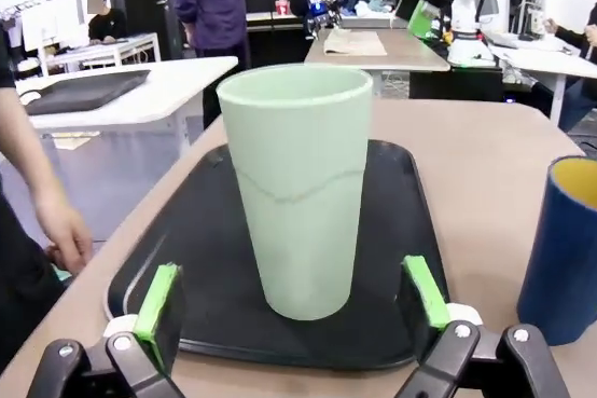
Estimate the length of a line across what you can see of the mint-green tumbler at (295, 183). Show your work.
Real span ~ 17.3 cm
Opposite edges: (295, 65), (295, 318)
Apparent span = 318 - 65 = 253 px
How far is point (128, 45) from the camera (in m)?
3.501
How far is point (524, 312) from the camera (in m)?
0.229
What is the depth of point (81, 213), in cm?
205.1
